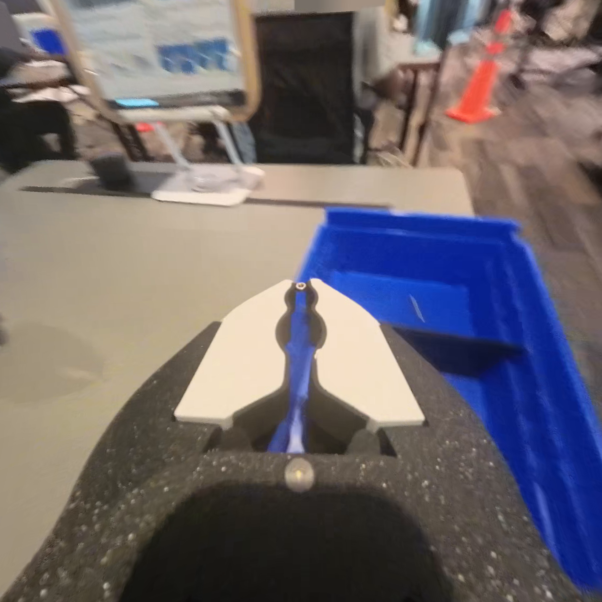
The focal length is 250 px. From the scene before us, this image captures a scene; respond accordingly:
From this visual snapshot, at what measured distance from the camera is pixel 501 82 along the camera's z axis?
10.092 feet

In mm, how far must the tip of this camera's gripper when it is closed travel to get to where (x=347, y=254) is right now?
233

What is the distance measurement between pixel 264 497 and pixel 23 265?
67.6 centimetres

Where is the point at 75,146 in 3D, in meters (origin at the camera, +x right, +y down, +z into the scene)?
(-1.929, -1.316, 2.156)

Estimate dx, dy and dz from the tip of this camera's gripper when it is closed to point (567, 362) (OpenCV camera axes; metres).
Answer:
(0.184, 0.052, 0.031)

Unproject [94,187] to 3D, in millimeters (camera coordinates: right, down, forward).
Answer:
(-537, -296, 656)

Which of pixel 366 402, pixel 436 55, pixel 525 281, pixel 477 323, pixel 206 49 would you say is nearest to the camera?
pixel 366 402

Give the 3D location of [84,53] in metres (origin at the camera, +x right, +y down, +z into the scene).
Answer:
(-0.369, -0.422, 0.430)

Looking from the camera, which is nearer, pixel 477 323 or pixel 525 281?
pixel 525 281

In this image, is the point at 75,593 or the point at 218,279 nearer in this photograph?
the point at 75,593

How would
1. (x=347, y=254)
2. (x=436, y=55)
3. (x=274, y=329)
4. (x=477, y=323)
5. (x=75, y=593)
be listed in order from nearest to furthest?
1. (x=75, y=593)
2. (x=274, y=329)
3. (x=477, y=323)
4. (x=347, y=254)
5. (x=436, y=55)

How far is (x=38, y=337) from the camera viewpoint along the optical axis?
366mm

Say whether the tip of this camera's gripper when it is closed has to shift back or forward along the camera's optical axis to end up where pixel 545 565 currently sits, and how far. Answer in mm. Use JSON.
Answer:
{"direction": "back", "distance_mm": 101}

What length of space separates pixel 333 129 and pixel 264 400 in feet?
3.944

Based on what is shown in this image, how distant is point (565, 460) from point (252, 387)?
21.7 centimetres

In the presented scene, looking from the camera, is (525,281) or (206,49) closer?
(525,281)

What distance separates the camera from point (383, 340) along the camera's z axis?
8.8 centimetres

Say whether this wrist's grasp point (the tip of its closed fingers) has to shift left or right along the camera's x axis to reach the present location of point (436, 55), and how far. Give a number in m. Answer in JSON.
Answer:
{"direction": "right", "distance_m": 0.645}

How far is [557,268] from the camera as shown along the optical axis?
1.269 meters

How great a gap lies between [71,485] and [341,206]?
54.2 centimetres

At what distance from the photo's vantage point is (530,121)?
2348 millimetres

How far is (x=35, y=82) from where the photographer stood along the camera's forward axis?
5.794 feet

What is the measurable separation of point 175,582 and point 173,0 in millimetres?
593

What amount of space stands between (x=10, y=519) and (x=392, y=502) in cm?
38.2

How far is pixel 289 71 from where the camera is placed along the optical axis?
0.895 meters

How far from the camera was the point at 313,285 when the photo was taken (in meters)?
0.119

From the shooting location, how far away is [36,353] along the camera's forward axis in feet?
1.144
